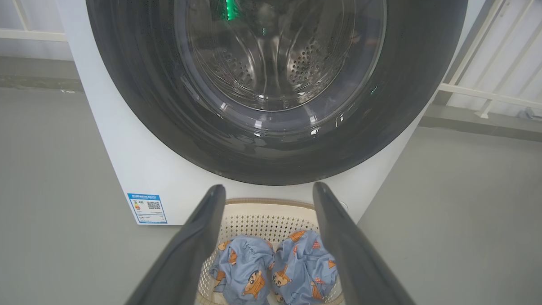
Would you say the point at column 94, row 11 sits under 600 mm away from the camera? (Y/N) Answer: Y
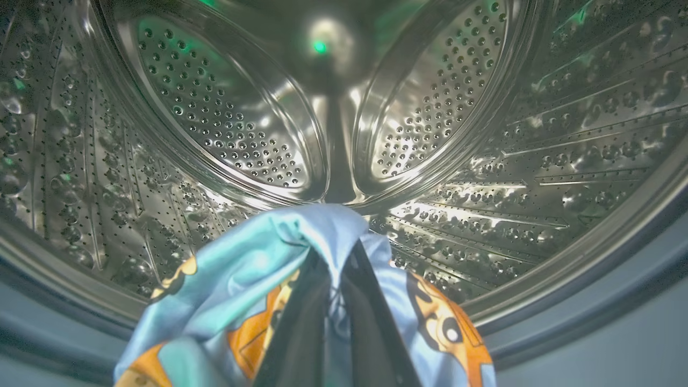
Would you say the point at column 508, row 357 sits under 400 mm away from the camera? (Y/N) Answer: Y
